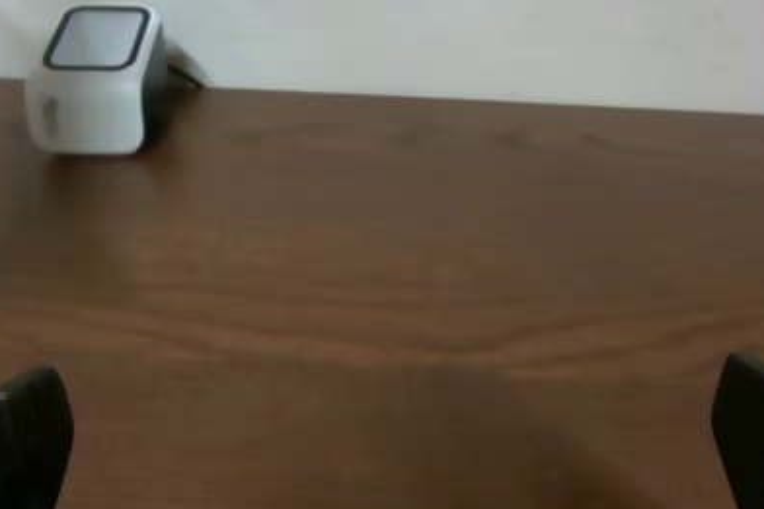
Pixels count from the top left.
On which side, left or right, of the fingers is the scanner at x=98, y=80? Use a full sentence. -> Horizontally, the scanner at x=98, y=80 is offset from the gripper to the left.
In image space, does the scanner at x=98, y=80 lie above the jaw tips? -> Yes.
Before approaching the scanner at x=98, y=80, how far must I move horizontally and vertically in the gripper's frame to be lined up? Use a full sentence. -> To line the gripper up with the scanner at x=98, y=80 in its own frame, it should move 21.1cm left and 4.8cm down.
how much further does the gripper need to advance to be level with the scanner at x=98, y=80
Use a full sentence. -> To be level with the scanner at x=98, y=80, the gripper must still advance 38.3cm.
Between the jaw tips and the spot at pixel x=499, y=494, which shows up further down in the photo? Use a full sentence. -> In the photo, the spot at pixel x=499, y=494 appears further down.
